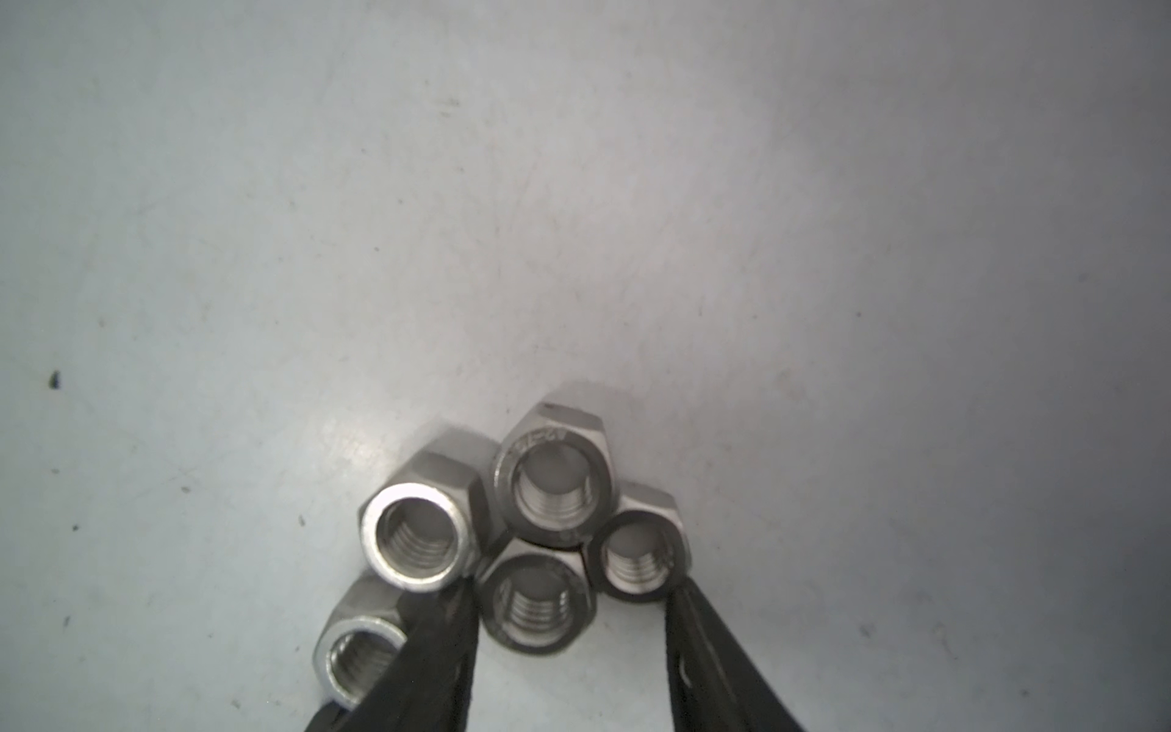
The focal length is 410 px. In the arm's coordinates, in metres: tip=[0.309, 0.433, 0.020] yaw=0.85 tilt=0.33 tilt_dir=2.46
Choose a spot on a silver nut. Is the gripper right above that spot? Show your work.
Silver nut: at (532, 609)
Where the gripper would land: (578, 600)
Gap right in the picture ≈ -0.009 m
Gap up in the picture ≈ 0.003 m
Picture right, in the arm's axes = (cos(yaw), sin(yaw)) = (cos(0.85), sin(0.85)) = (0.660, 0.751)
Picture up, in the arm's axes = (-sin(yaw), cos(yaw)) = (-0.751, 0.660)
Move = gap right × picture right + gap up × picture up = -0.009 × (0.660, 0.751) + 0.003 × (-0.751, 0.660) = (-0.008, -0.005) m
Target = tip + move = (0.309, 0.433) + (-0.008, -0.005) = (0.301, 0.428) m
Distance to move = √((-0.008)² + (-0.005)²) = 0.009 m
Lined up (within 0.02 m)? 0.009 < 0.02, so yes
